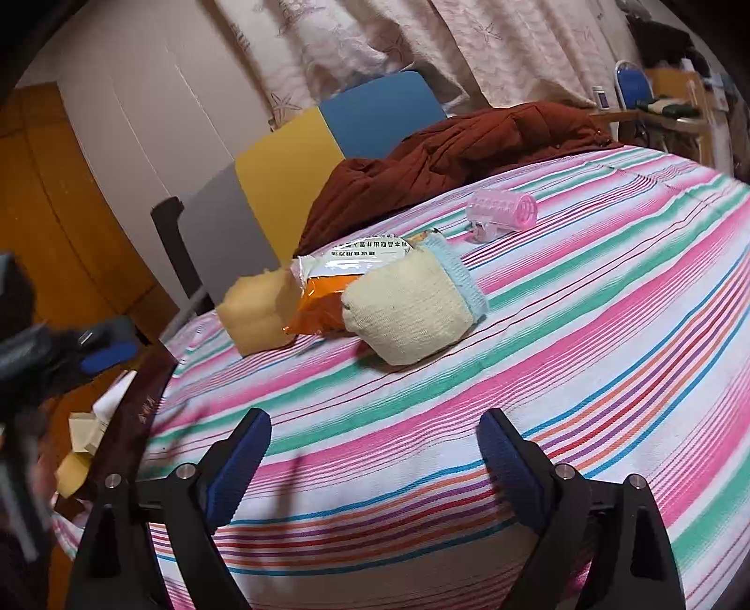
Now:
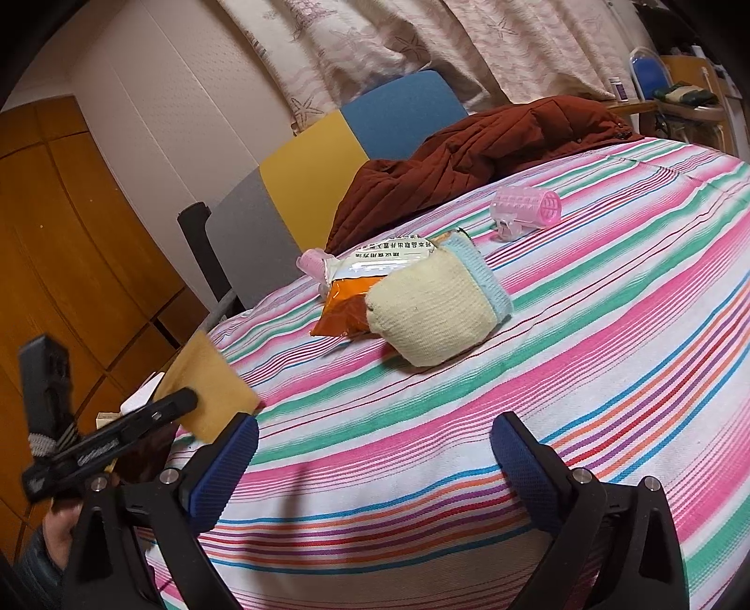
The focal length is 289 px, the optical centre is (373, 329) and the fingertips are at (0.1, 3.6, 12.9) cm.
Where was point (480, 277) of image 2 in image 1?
[457, 277]
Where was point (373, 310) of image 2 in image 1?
[350, 309]
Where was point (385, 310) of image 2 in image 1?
[362, 309]
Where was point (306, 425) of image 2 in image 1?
[282, 424]
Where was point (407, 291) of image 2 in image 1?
[384, 289]
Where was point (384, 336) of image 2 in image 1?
[360, 334]
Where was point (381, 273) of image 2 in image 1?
[358, 271]
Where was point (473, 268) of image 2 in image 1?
[450, 268]
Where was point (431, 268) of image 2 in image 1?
[409, 267]
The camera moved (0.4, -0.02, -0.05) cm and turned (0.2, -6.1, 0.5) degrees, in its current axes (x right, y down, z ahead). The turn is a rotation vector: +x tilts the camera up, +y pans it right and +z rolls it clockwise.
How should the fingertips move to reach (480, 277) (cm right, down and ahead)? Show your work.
Match in image 1: (457, 277)
Lens distortion: too large to triangulate
Depth by eye: about 14.8 cm
Right of the camera: about 5.8 cm
Down from the camera: about -2.8 cm
From the fingertips = (right, down, depth) - fingertips = (5.8, -2.8, 14.8) - (0.1, 3.6, 12.9) = (5.7, -6.4, 1.9) cm
Would closing now pinch that exact spot? no
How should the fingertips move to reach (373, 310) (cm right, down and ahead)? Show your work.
Match in image 1: (350, 309)
Lens distortion: small
Without the rotation = (350, 309) rotated by (-0.2, 6.1, -0.5) degrees = (381, 310)
Parallax in x = 381 - 373 = 8 px, too small to triangulate
Depth by eye: about 15.6 cm
Right of the camera = (x - centre x) * depth / focal length = (373 - 373) * 15.6 / 289 = 0.0 cm
Down from the camera = (y - centre y) * depth / focal length = (310 - 329) * 15.6 / 289 = -1.0 cm
From the fingertips = (right, down, depth) - fingertips = (0.0, -1.0, 15.6) - (0.1, 3.6, 12.9) = (-0.1, -4.6, 2.7) cm
Would closing now pinch that exact spot? no
